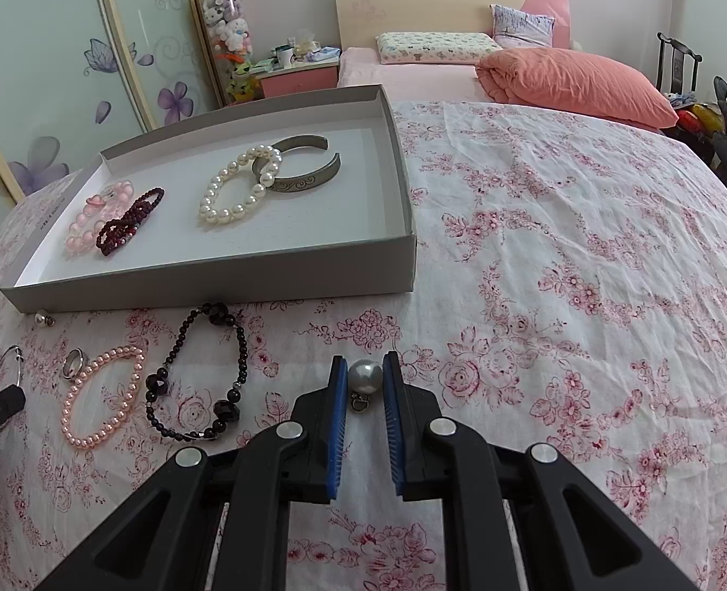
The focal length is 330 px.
I want to know how far pixel (623,261) is from pixel (575,256). Answer in mm. Leave out the unit.
Answer: 36
At what distance from the camera does pixel (367,399) appear? Answer in mm. Leave out the unit.
Answer: 124
Measure pixel (367,399) to pixel (316,83), straight line. Answer in mm. Leave out the unit.
Answer: 1887
How far is it from pixel (526,398) over to pixel (102,124)? Answer in mm. Leave out the unit.
Answer: 1568
Compute the depth of pixel (526,398) in camera coordinates. Answer in mm. Leave out the unit.
Answer: 116
